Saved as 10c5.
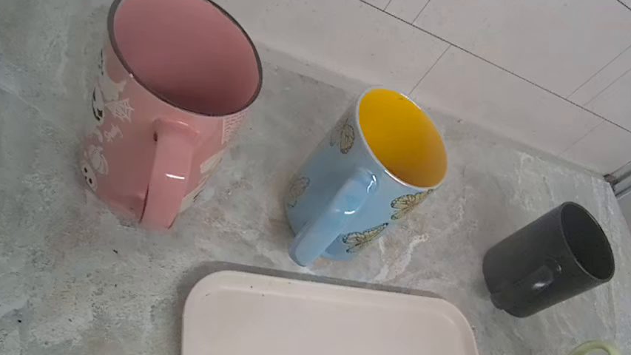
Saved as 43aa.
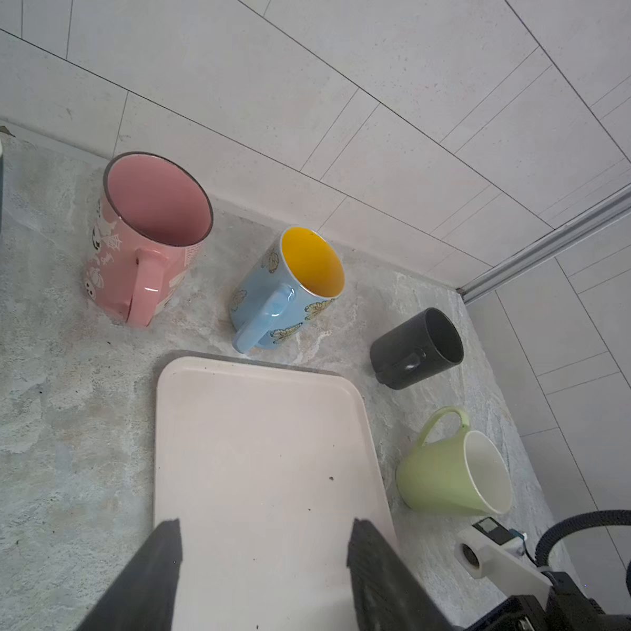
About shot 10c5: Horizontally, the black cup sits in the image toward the right.
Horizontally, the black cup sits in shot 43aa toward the right.
